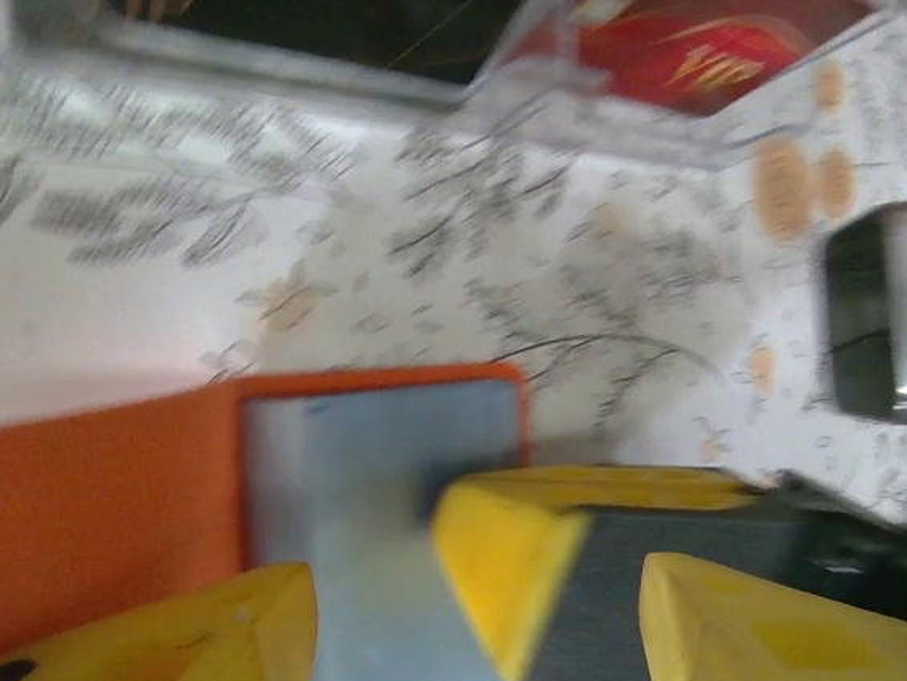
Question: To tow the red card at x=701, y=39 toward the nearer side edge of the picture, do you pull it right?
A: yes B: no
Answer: A: yes

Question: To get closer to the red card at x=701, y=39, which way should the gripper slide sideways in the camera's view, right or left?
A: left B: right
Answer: B: right

